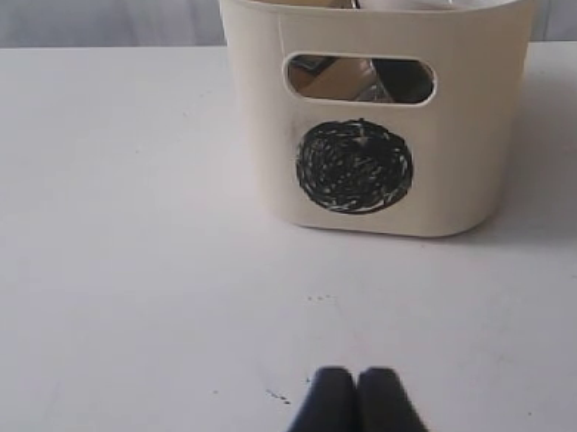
- Work out which of pixel (456, 22) and pixel (320, 168) is closer to the camera.
- Pixel (456, 22) is the nearer one.
- Let me check the distance from pixel (30, 406) to pixel (180, 404).
- Roughly 6.9 centimetres.
- Depth estimate for pixel (2, 75), please.
- About 69.1 centimetres from the camera.
- Judge whether pixel (363, 341) lies more than 80 centimetres away from the camera. (Y/N)
- N
- Say the depth of pixel (180, 404).
- Its depth is about 33.8 centimetres.
- How far is pixel (30, 406) from me, looking through this camera?
- It's about 34.4 centimetres away.
- Taking depth into account, what's the distance between pixel (136, 248) and pixel (363, 341)?
- Looks like 16.0 centimetres.
